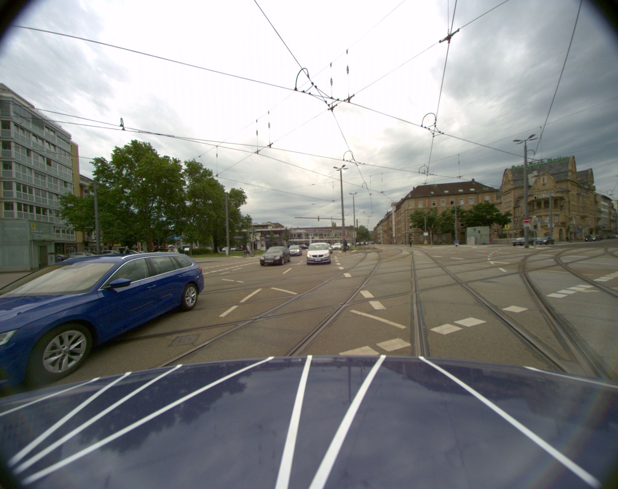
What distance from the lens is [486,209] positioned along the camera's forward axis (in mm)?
56700

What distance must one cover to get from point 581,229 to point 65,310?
12335cm

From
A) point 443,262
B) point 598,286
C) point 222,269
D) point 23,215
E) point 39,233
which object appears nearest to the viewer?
point 598,286

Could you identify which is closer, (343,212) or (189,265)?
(189,265)

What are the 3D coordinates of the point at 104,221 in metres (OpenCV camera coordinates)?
(-29.92, -3.69, 31.60)

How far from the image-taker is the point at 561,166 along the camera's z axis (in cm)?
6998

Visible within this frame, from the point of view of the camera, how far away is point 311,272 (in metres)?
12.4

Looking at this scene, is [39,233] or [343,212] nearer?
[39,233]

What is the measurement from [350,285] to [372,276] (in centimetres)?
230

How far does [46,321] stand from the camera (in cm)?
261

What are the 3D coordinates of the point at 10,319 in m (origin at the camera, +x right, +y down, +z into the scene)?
(-3.60, 0.87, 2.61)

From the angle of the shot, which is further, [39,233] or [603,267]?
[39,233]

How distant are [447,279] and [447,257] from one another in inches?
390

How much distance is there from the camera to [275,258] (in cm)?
1577

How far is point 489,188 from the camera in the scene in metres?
64.5

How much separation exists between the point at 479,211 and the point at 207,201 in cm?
6721

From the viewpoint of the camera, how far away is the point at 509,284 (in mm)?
7305

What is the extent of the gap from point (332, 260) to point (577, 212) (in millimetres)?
105761

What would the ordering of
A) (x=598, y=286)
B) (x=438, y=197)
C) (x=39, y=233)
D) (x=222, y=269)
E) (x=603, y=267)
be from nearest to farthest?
(x=598, y=286)
(x=603, y=267)
(x=222, y=269)
(x=39, y=233)
(x=438, y=197)

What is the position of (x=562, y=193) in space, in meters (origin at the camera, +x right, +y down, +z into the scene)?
(73.21, -15.64, 63.10)

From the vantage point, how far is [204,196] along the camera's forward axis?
144ft

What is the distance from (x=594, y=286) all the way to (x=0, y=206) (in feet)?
179

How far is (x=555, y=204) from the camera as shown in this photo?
63643 millimetres
